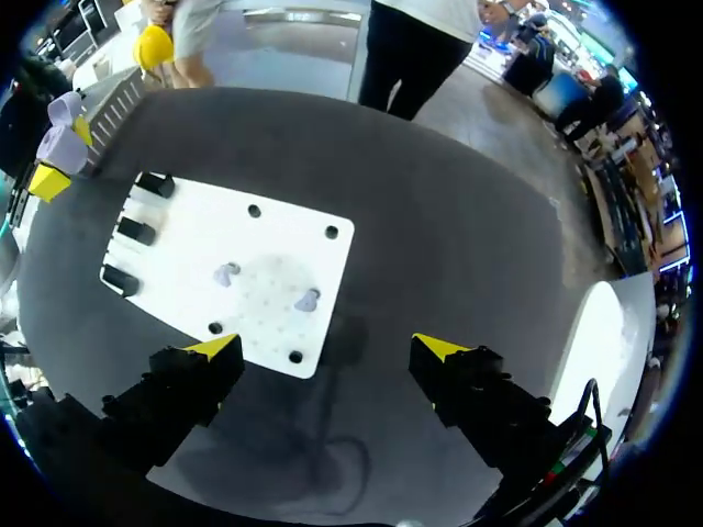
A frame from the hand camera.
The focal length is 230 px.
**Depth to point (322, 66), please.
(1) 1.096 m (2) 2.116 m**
1

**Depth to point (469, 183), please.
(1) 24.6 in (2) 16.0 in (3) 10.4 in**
3

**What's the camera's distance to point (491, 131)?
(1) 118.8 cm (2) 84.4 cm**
1

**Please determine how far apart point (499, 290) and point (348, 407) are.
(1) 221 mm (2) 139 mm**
1

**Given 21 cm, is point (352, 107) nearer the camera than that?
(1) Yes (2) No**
2

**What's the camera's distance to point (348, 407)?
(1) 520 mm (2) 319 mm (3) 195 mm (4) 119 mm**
3

